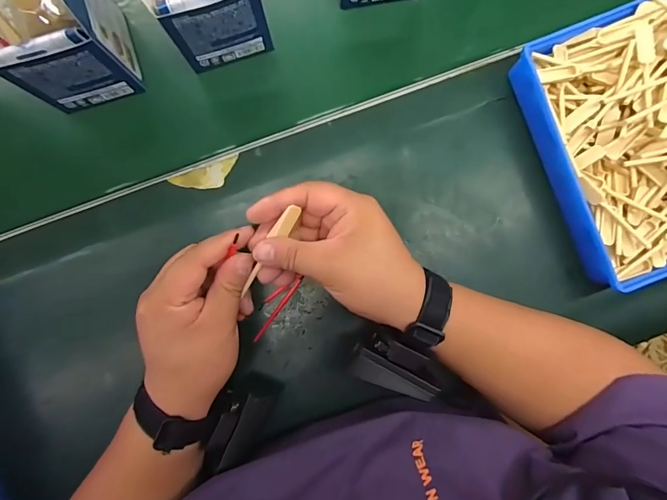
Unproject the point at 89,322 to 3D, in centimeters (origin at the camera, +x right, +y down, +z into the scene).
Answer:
(-23.4, 7.0, 38.6)

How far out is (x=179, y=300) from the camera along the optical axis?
0.280 m

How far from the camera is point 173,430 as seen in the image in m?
0.291

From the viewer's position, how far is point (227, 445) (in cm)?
32.1

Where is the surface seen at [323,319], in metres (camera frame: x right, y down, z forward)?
(-0.009, 0.067, 0.389)

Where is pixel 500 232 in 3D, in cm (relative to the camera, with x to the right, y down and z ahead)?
(16.1, -1.7, 38.9)

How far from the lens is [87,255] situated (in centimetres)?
37.6

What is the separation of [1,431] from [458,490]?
0.391 metres

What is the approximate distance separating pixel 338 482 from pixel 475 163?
0.295m

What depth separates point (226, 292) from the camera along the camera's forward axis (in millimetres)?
295

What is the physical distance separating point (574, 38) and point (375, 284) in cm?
29.3

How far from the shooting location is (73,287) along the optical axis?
0.376 m

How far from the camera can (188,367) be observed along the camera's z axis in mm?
291

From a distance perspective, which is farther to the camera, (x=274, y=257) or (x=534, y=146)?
(x=534, y=146)

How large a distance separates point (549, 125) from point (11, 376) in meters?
0.528

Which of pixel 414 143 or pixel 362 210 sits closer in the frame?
pixel 362 210

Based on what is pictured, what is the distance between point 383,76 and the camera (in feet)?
1.411

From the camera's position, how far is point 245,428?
0.328 m

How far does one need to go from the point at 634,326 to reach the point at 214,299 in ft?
1.275

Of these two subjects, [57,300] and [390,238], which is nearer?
[390,238]

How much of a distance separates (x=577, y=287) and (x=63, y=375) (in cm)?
50.0
